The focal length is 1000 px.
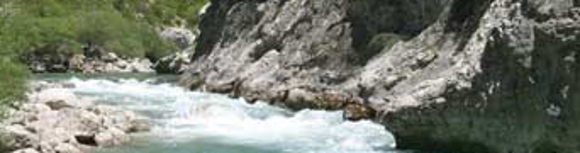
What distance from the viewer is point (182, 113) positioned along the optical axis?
37.7 m

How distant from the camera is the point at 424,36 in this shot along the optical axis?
114 ft

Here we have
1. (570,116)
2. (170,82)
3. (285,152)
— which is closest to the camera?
(570,116)

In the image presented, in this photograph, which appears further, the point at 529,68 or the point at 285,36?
the point at 285,36

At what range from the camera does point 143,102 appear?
45.0 metres

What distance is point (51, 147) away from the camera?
24473 mm

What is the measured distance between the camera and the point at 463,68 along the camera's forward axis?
24133mm

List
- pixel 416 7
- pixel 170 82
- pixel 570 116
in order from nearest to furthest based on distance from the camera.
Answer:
1. pixel 570 116
2. pixel 416 7
3. pixel 170 82

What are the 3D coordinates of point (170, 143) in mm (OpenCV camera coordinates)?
(-3426, 1917, 28805)

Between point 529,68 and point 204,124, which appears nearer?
point 529,68

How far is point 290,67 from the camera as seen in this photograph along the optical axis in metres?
44.7

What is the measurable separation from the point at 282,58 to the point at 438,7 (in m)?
11.4

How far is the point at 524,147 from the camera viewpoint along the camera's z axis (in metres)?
21.7

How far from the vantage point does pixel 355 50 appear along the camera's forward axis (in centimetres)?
4118

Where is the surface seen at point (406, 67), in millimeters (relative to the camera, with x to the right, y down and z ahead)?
(3891, -315, 33708)

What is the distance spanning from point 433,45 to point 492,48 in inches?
436

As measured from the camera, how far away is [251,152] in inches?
1042

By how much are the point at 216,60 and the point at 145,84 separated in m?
7.18

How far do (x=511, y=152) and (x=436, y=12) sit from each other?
14937 millimetres

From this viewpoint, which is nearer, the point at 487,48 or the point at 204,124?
the point at 487,48

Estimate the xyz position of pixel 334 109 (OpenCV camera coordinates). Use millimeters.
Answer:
(1617, 1187, 36223)

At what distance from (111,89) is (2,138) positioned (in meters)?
34.5

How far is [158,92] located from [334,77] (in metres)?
15.1
